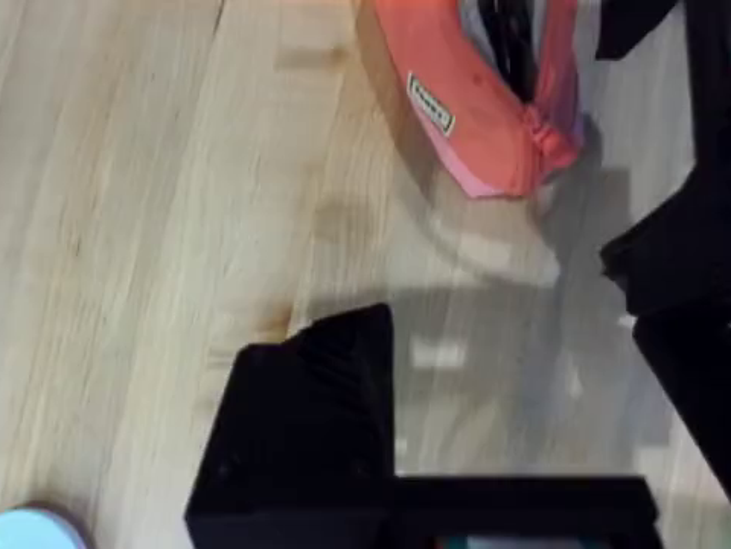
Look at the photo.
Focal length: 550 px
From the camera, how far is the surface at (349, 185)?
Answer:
0.344 m.
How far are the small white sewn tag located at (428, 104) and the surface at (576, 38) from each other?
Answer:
0.113 m.
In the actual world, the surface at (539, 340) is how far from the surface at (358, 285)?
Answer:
0.111 m.
